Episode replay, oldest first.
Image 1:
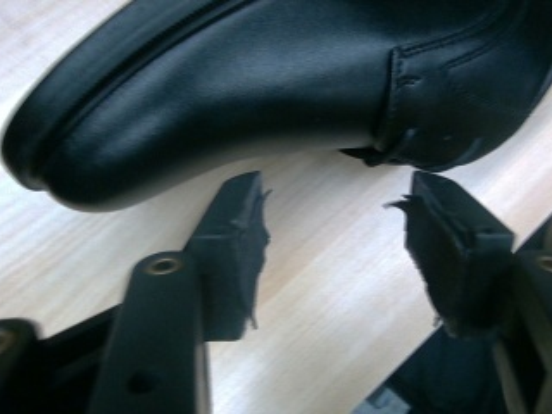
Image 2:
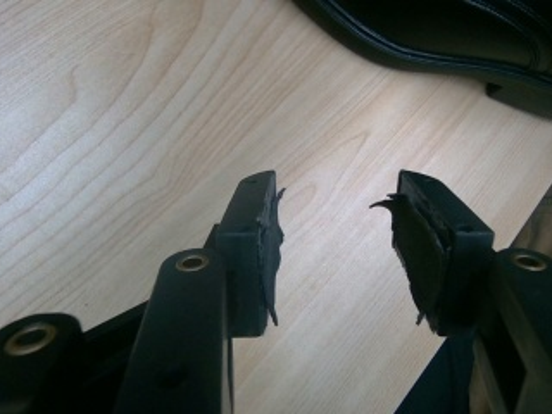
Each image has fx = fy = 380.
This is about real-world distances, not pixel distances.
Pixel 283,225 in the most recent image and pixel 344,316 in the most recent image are 0.064 m apart.
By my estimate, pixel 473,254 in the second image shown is 0.075 m from the camera.
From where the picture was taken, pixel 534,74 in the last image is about 0.212 m away.
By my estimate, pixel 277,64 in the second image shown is 0.222 m from the camera.
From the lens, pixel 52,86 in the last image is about 0.198 m away.
